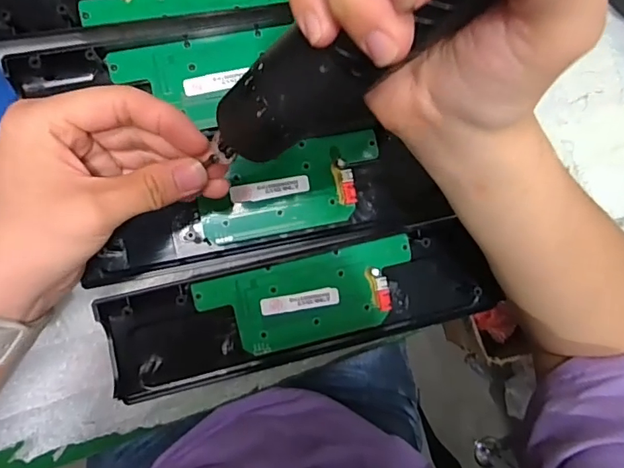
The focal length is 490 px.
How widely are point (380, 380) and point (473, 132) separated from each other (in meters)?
0.396

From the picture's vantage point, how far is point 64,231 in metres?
0.207

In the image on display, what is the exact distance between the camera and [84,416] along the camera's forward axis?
11.77 inches

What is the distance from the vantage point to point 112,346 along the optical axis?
0.289m

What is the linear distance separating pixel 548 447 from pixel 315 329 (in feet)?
0.491

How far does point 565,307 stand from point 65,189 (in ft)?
0.837

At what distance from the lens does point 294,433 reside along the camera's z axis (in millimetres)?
430

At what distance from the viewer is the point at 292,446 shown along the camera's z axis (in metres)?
0.418

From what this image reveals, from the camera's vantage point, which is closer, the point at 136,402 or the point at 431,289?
the point at 136,402

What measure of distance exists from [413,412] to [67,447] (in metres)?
0.364

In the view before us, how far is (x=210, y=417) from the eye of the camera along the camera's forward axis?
477 millimetres

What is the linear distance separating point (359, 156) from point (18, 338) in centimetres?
21.0

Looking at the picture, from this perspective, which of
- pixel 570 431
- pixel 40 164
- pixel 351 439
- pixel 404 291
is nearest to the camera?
pixel 40 164

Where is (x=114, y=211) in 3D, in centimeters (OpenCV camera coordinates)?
(-8.8, -1.0, 21.7)

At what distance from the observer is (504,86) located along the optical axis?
0.469ft

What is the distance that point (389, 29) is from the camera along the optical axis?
0.134 m

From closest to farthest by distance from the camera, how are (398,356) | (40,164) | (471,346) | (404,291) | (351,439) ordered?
(40,164) → (404,291) → (351,439) → (398,356) → (471,346)

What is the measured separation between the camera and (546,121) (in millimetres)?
348

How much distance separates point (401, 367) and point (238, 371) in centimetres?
28.6

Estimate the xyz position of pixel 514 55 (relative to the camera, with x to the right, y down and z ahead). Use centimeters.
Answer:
(5.5, -4.9, 13.3)

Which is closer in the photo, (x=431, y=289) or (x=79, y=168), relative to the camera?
(x=79, y=168)

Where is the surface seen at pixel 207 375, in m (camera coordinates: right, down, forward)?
(-0.065, 0.088, 0.304)

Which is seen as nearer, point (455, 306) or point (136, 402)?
point (136, 402)
